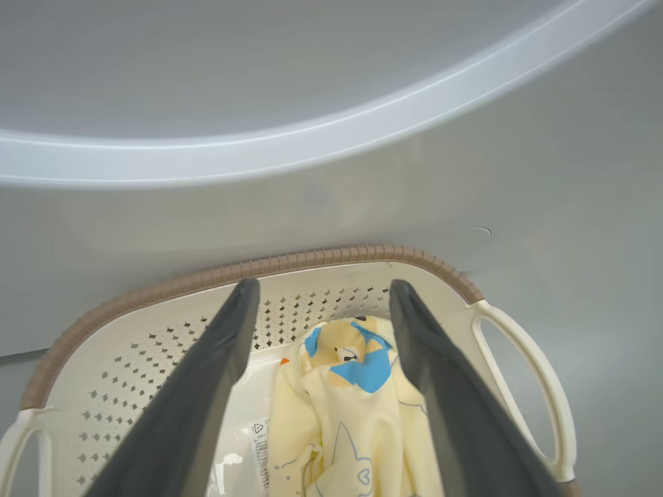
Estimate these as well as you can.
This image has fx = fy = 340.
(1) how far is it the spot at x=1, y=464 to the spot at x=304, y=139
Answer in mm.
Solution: Around 227 mm
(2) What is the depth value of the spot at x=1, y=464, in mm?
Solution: Around 161 mm
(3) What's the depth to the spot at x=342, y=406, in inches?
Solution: Around 10.7 in
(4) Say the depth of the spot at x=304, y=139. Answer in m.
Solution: Around 0.167 m
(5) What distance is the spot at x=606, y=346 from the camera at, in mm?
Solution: Around 431 mm
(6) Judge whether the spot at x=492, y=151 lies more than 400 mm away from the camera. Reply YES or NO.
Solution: NO
